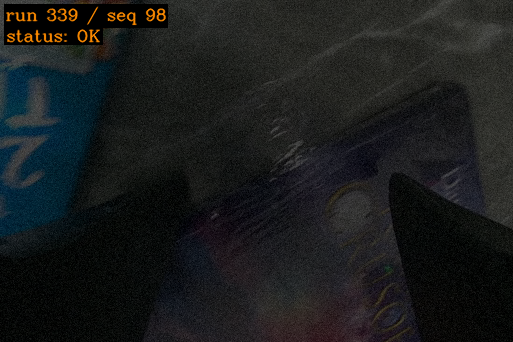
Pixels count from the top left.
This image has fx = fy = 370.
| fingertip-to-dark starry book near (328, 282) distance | 2.4 inches |
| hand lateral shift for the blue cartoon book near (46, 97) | 2.7 inches left |
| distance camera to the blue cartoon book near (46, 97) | 4.2 inches |
